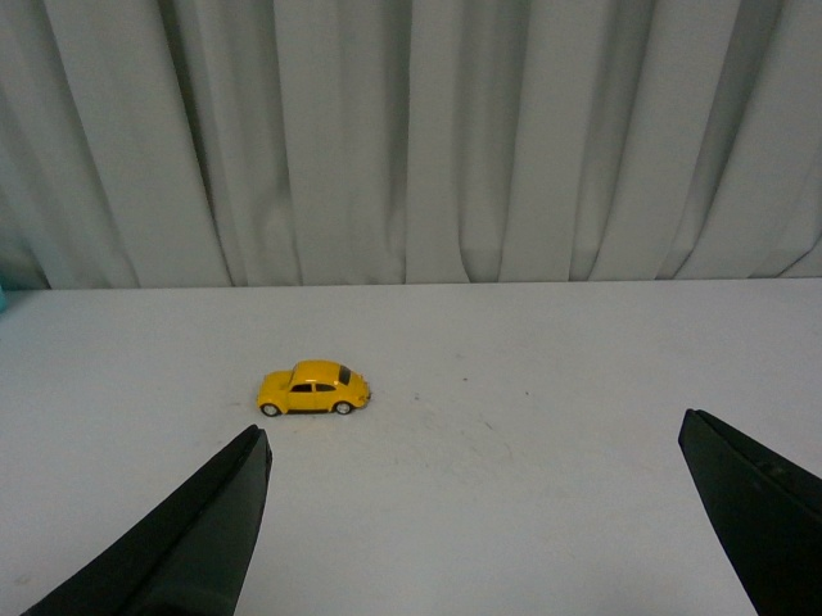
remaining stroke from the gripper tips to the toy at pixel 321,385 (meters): 0.288
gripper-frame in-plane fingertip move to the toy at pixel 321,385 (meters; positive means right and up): [-0.089, -0.215]
